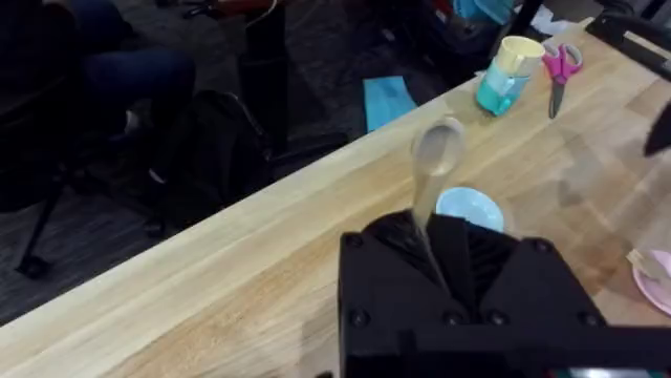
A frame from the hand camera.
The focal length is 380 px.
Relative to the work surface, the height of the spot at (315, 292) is 0.0 cm.
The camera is 36.7 cm above the work surface.
